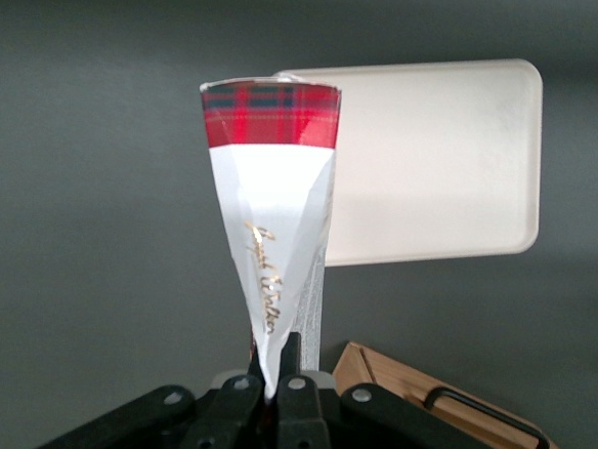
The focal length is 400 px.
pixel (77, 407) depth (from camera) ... 23.1 inches.
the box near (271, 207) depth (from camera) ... 5.0 inches.
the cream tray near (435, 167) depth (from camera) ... 21.6 inches.
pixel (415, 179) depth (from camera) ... 21.7 inches.
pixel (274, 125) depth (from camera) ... 5.0 inches.
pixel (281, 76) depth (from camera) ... 20.6 inches.
